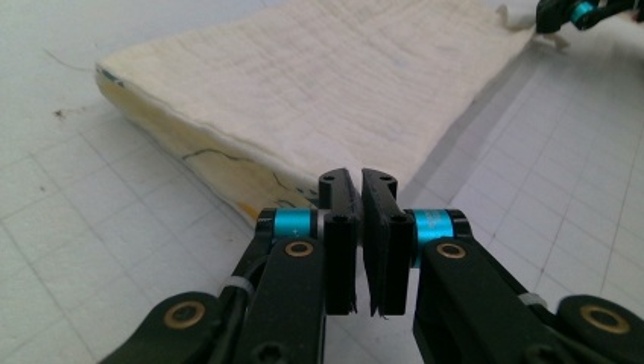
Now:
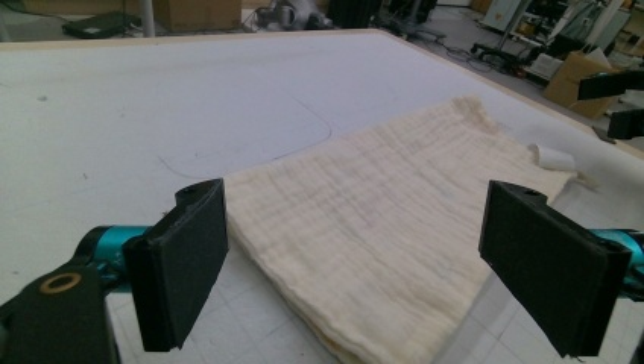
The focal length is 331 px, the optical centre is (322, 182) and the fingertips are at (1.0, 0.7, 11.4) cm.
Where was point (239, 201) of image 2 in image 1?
[140, 67]
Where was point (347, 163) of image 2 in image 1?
[280, 32]
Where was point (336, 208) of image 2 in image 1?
[269, 78]
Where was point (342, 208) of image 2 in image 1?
[276, 79]
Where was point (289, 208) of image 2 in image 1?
[210, 71]
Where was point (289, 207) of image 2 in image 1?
[210, 70]
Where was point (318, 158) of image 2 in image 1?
[243, 26]
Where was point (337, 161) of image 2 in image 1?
[269, 30]
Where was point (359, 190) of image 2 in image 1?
[296, 61]
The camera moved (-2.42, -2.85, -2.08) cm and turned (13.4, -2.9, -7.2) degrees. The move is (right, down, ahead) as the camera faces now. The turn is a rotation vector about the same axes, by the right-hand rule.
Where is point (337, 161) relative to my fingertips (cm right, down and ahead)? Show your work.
In image 1: (269, 30)
Lens distortion: small
With the camera's turn undone = (269, 30) rotated by (-13.4, 2.9, 7.2) degrees = (303, 113)
Disparity in y = 113 - 161 = -48 px
Pixels from centre = 113 - 182 = -69 px
Depth = (focal length * move down - pixels from centre * move ahead) / disparity = (331 * (-2.85) - (-69) * (-2.08)) / (-48) = (-943.35 - 143.52) / (-48) = -1086.87 / (-48) = 22.6 cm
Right of the camera = (x - centre x) * depth / focal length = (337 - 322) * 22.6 / 331 = 1.0 cm
Down from the camera = (y - centre y) * depth / focal length = (161 - 182) * 22.6 / 331 = -1.4 cm
Offset = (right, down, depth) - fingertips = (1.0, -1.4, 22.6) - (1.0, 0.7, 11.4) = (0.0, -2.1, 11.2) cm
Is that point where the fingertips would close? no
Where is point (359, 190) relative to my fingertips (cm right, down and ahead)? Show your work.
In image 1: (296, 61)
Lens distortion: small
With the camera's turn undone = (296, 61) rotated by (-13.4, 2.9, 7.2) degrees = (324, 142)
Disparity in y = 142 - 190 = -48 px
Pixels from centre = 142 - 182 = -40 px
Depth = (focal length * move down - pixels from centre * move ahead) / disparity = (331 * (-2.85) - (-40) * (-2.08)) / (-48) = (-943.35 - 83.2) / (-48) = -1026.55 / (-48) = 21.4 cm
Right of the camera = (x - centre x) * depth / focal length = (359 - 322) * 21.4 / 331 = 2.4 cm
Down from the camera = (y - centre y) * depth / focal length = (190 - 182) * 21.4 / 331 = 0.5 cm
Offset = (right, down, depth) - fingertips = (2.4, 0.5, 21.4) - (1.0, 0.7, 11.4) = (1.4, -0.2, 10.0) cm
Is that point where the fingertips would close? no
